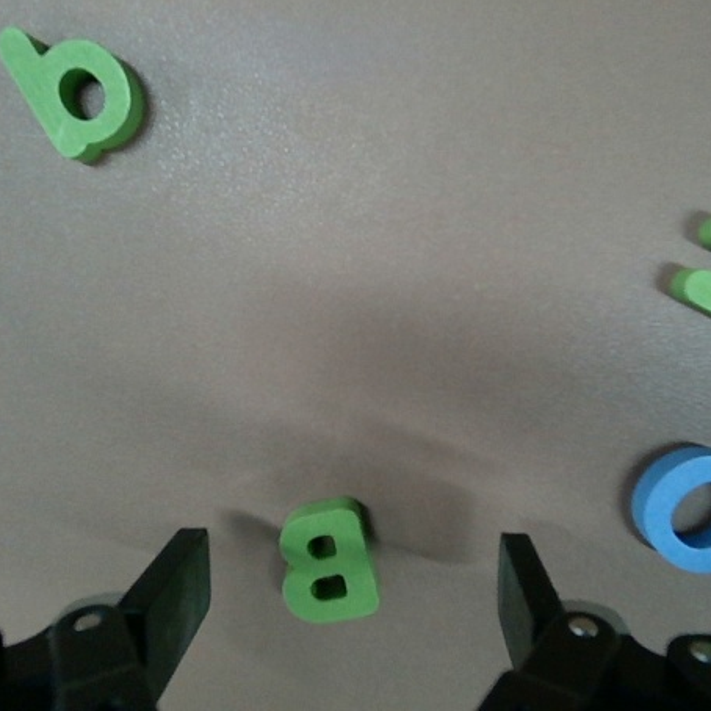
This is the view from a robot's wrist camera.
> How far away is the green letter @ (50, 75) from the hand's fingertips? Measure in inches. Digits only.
5.7
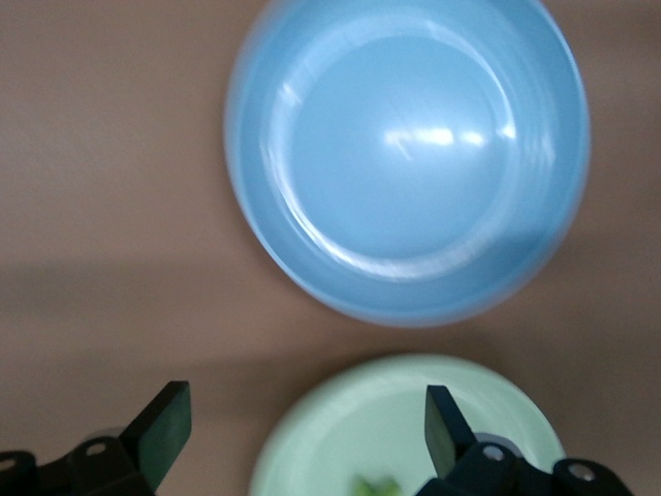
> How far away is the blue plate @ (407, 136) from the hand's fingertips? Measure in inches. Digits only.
6.1
